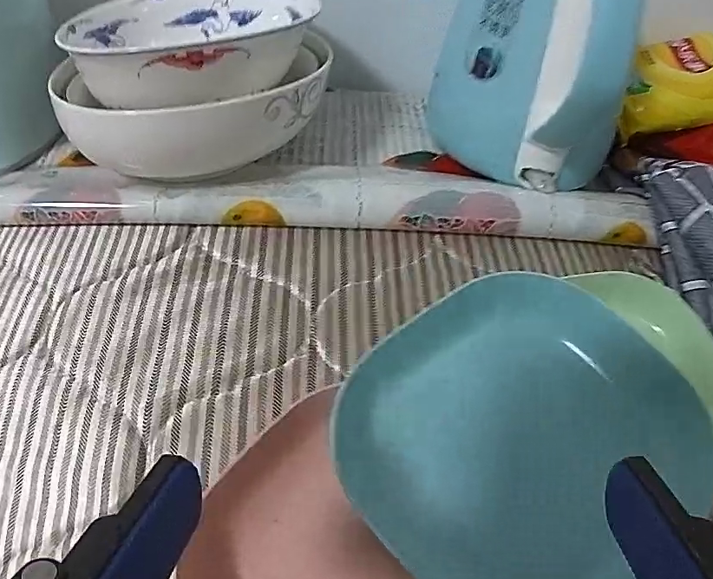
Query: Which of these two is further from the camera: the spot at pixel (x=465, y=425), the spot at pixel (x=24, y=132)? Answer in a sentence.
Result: The spot at pixel (x=24, y=132) is further.
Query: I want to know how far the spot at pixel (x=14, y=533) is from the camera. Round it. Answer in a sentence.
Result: The spot at pixel (x=14, y=533) sits about 19 centimetres away.
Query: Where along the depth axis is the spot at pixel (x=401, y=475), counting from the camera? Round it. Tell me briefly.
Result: Depth: 19 centimetres.
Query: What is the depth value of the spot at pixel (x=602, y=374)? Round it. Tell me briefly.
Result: Roughly 21 centimetres from the viewpoint.
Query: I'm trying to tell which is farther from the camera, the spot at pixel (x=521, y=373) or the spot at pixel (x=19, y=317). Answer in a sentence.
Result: The spot at pixel (x=19, y=317) is deeper.
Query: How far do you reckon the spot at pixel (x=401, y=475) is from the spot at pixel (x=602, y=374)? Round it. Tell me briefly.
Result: Around 10 centimetres.
